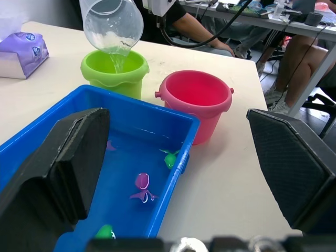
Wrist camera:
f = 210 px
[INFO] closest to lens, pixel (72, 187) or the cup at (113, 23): pixel (72, 187)
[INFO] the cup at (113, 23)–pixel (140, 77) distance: 10.0 cm
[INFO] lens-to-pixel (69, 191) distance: 6.2 cm
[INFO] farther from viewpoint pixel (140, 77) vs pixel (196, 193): pixel (140, 77)
